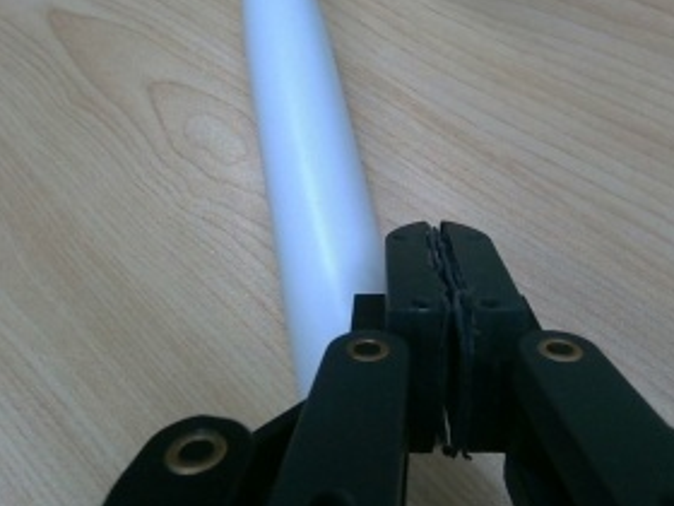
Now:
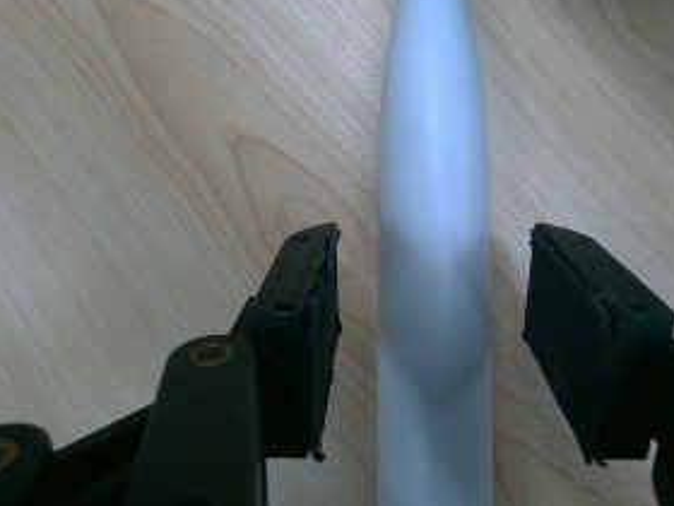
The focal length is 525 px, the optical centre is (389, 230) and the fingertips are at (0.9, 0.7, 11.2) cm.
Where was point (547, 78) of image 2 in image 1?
[384, 6]
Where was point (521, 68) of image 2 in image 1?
[363, 4]
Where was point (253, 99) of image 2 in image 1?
[163, 57]
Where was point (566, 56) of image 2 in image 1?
out of view
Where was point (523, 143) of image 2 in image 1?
[372, 46]
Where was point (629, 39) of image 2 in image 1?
out of view
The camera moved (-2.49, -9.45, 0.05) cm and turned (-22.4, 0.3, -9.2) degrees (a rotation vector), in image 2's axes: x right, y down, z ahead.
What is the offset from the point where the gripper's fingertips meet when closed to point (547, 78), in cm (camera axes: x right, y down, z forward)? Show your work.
In image 1: (384, 6)
Lens distortion: small
Corrected for the turn = (384, 6) rotated by (22.4, -0.3, 9.2) degrees = (446, -300)
Disparity in y = -300 - 78 = -378 px
Pixels from centre = -300 - 230 = -530 px
Depth = (focal length * move down - pixels from centre * move ahead) / disparity = (525 * (-9.45) - (-530) * 0.05) / (-378) = (-4961.25 - (-26.5)) / (-378) = -4934.75 / (-378) = 13.1 cm
Right of the camera = (x - centre x) * depth / focal length = (547 - 389) * 13.1 / 525 = 3.9 cm
Down from the camera = (y - centre y) * depth / focal length = (78 - 230) * 13.1 / 525 = -3.8 cm
Offset = (right, down, depth) - fingertips = (3.9, -3.8, 13.1) - (0.9, 0.7, 11.2) = (3.0, -4.5, 1.9) cm
Between the fingers? no
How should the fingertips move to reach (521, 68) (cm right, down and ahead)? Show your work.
In image 1: (363, 4)
Lens distortion: small
Corrected for the turn = (363, 4) rotated by (22.4, -0.3, 9.2) degrees = (420, -309)
Disparity in y = -309 - 68 = -377 px
Pixels from centre = -309 - 230 = -539 px
Depth = (focal length * move down - pixels from centre * move ahead) / disparity = (525 * (-9.45) - (-539) * 0.05) / (-377) = (-4961.25 - (-26.95)) / (-377) = -4934.3 / (-377) = 13.1 cm
Right of the camera = (x - centre x) * depth / focal length = (521 - 389) * 13.1 / 525 = 3.3 cm
Down from the camera = (y - centre y) * depth / focal length = (68 - 230) * 13.1 / 525 = -4.0 cm
Offset = (right, down, depth) - fingertips = (3.3, -4.0, 13.1) - (0.9, 0.7, 11.2) = (2.4, -4.7, 1.9) cm
Between the fingers? no
